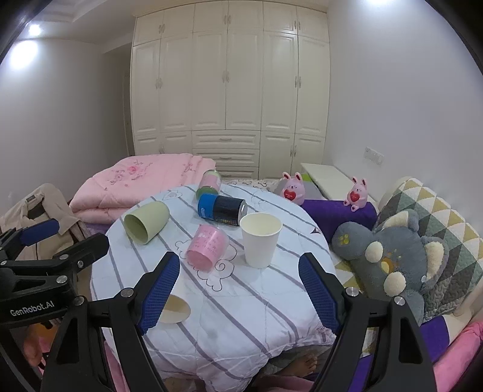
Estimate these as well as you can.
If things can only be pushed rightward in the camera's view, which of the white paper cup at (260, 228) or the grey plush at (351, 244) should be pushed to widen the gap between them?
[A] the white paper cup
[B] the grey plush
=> B
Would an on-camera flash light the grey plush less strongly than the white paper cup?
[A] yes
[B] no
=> A
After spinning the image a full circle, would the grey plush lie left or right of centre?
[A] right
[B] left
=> A
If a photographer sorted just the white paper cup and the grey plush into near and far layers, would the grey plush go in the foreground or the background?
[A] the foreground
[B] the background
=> B
